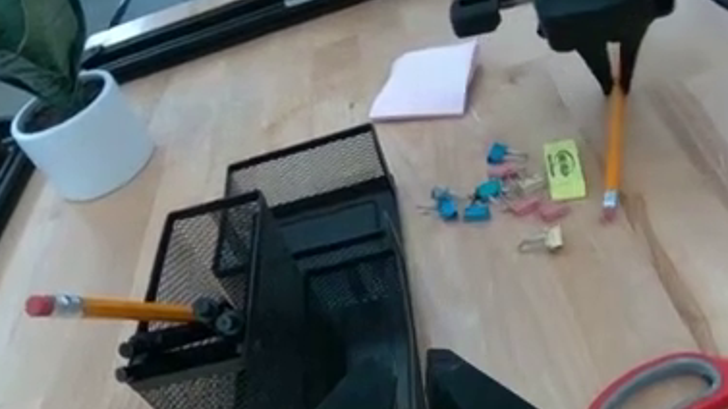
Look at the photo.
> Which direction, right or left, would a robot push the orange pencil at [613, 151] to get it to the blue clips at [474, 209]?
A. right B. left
B
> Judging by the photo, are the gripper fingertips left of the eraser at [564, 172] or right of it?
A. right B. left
B
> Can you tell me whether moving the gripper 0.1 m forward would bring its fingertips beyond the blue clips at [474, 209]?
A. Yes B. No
B
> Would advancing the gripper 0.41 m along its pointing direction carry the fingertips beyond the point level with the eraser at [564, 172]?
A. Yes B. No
A
